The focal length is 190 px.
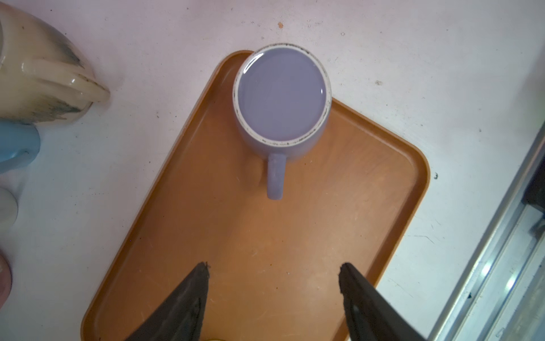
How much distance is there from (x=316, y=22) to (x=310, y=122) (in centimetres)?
16.1

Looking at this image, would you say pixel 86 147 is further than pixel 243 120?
Yes

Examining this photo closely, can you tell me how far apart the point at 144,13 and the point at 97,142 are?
161mm

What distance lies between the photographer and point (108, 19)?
239 mm

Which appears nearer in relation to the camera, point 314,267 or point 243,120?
point 243,120

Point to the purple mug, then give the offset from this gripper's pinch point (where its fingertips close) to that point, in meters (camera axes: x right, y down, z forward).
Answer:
(282,97), offset (0.006, -0.099, 0.048)

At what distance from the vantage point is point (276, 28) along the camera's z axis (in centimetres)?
23.0

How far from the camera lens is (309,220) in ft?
0.73

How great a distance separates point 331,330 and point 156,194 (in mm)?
252

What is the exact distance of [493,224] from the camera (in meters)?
0.22

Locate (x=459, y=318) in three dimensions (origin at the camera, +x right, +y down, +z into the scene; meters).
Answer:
(0.211, 0.161, 0.216)

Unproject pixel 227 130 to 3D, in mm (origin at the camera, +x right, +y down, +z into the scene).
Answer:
(-54, -42, 228)

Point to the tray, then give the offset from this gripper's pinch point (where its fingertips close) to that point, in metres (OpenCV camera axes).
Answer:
[265,230], offset (-0.009, 0.019, 0.128)

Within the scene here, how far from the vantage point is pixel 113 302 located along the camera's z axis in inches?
8.99

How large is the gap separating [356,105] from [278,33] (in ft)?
0.41

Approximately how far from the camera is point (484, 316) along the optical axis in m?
0.21

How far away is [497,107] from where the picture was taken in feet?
0.72

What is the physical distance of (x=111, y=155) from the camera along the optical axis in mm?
235
